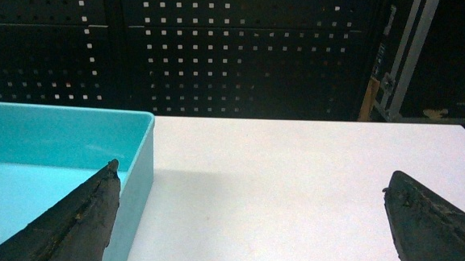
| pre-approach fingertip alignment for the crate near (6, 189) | Left 29 cm and down 23 cm |
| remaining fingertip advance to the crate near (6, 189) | 22 cm |
